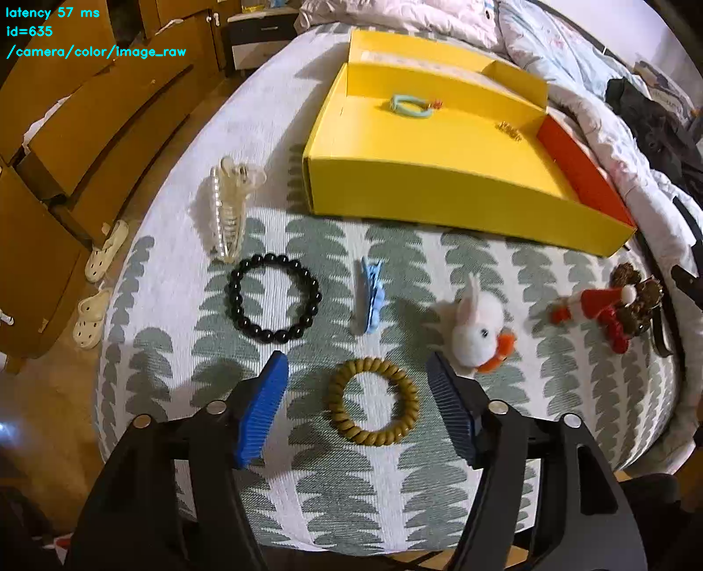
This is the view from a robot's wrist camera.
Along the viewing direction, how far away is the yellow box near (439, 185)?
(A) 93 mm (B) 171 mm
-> B
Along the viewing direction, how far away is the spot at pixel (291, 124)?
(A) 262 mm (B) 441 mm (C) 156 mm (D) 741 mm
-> A
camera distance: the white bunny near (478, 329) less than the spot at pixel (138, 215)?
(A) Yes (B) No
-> A
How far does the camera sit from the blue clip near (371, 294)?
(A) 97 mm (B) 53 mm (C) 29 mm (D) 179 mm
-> D
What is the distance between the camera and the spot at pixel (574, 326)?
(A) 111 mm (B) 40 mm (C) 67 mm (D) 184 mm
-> D
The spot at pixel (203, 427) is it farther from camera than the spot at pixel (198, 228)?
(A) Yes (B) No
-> B
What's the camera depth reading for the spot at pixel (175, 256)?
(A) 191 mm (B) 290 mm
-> A
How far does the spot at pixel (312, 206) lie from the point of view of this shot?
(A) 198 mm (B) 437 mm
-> A
